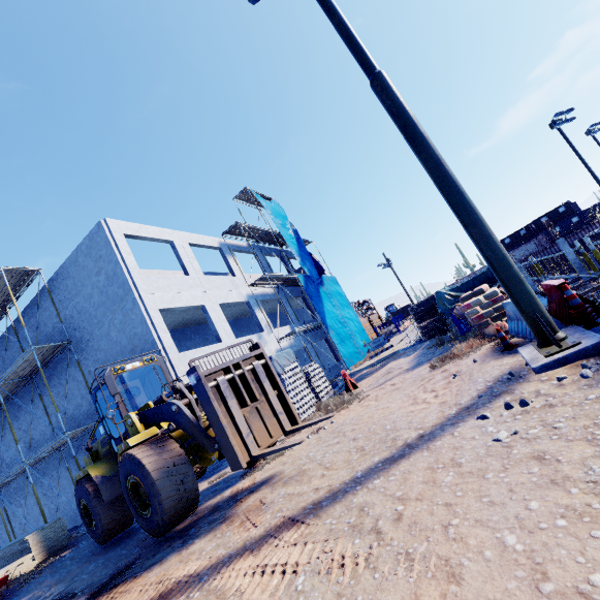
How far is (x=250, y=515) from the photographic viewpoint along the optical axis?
530 cm

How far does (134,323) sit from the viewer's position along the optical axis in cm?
1437

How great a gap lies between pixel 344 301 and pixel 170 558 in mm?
25764

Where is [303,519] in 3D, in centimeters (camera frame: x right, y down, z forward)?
(4, 289, 424)

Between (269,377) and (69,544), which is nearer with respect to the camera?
(269,377)

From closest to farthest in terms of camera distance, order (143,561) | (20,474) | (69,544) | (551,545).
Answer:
(551,545), (143,561), (69,544), (20,474)

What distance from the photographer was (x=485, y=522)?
2.52 m

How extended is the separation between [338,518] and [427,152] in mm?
5808

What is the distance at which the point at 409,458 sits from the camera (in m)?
4.37

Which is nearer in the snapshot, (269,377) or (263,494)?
(263,494)

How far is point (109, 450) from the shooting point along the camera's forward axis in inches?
396

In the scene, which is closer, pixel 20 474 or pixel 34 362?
pixel 34 362

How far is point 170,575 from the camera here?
455cm

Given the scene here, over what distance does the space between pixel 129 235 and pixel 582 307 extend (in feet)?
54.9

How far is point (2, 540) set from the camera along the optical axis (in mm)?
21138

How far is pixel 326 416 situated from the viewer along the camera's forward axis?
632cm

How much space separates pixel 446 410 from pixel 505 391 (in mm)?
983

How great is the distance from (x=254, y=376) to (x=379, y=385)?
5647 mm

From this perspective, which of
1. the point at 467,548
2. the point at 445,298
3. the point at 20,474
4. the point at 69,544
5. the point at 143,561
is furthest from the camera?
the point at 20,474

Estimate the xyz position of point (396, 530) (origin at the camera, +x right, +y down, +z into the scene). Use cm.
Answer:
(90, 216, 301)

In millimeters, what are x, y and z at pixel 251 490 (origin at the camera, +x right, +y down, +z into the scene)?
(-1034, 4060, 6915)

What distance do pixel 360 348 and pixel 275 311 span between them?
8574 millimetres

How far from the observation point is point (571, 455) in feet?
9.00
